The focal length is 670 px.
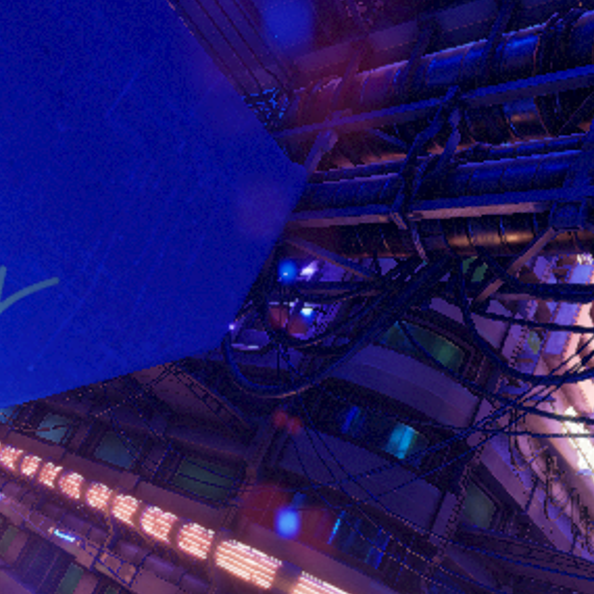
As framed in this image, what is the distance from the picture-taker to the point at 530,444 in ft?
66.8

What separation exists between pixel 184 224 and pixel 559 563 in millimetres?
14240

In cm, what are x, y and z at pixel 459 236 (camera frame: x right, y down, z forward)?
(237, -82, 1000)

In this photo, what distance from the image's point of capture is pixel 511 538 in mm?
17507

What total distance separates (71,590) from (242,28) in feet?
57.7

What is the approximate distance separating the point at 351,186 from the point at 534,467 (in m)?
14.5

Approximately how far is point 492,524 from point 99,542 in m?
13.1

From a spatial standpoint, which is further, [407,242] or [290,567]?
[290,567]

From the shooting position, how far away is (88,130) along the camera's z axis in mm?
6959

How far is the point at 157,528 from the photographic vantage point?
18.6m

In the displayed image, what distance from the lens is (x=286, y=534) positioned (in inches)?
679

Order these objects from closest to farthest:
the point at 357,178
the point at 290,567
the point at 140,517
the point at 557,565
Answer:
the point at 357,178
the point at 290,567
the point at 557,565
the point at 140,517

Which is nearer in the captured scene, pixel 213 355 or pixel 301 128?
pixel 301 128

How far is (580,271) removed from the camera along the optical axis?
20.8 meters

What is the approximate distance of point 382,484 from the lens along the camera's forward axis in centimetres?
1739

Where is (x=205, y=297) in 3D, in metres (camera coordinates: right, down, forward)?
(-1.11, 0.05, 8.05)

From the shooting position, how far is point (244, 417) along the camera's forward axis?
18943 mm

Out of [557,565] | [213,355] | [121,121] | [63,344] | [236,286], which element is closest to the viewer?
[63,344]

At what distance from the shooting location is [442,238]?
10.1 metres

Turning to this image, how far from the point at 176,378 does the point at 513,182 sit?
11.7m

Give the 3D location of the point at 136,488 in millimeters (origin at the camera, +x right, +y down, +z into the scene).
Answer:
(-5236, 6315, 21007)

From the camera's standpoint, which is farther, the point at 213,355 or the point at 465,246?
the point at 213,355

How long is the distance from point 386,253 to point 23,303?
6340 millimetres
